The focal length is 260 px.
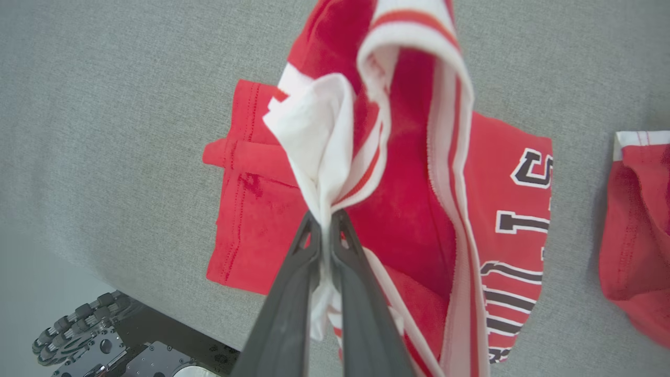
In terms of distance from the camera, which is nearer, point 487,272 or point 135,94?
point 487,272

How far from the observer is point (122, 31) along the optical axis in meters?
0.222

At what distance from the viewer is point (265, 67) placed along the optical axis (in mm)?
206

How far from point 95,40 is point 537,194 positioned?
39.6 centimetres

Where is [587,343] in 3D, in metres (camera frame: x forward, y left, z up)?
(0.183, -0.191, -0.117)

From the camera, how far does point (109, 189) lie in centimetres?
22.0

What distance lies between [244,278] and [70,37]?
0.281 m

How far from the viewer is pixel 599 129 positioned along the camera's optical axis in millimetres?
189

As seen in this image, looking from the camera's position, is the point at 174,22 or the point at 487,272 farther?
the point at 174,22

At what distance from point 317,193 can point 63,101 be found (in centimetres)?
28.8

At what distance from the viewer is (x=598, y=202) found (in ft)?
0.607

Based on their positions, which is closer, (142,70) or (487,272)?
(487,272)

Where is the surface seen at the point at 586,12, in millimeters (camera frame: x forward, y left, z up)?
(203, -214, 149)

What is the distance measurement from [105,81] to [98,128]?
0.137ft

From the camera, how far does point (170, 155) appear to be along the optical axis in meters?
0.211

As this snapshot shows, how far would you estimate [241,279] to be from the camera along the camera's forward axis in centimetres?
20.5

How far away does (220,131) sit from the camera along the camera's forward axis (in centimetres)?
20.7

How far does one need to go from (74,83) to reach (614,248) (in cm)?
45.9

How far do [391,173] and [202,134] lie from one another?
0.154 meters

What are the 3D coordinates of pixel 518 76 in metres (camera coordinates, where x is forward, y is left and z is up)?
(0.196, -0.144, 0.088)

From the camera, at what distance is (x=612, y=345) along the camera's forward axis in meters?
0.181
